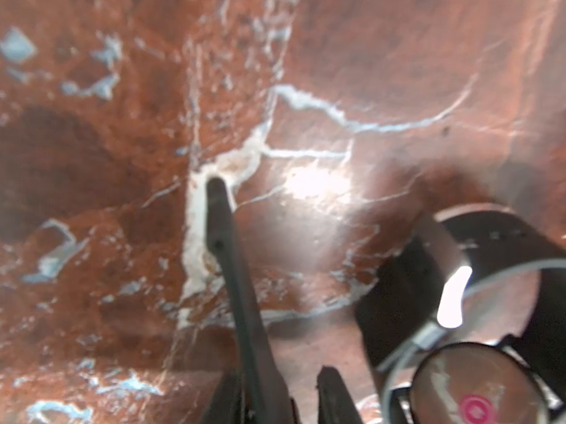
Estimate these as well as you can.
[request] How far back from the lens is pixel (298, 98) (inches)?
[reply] Around 2.6in.
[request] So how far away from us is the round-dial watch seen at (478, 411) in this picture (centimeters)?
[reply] Around 10.3cm.
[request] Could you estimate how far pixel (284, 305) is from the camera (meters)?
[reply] Around 0.096m.
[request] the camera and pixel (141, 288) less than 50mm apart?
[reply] Nope.
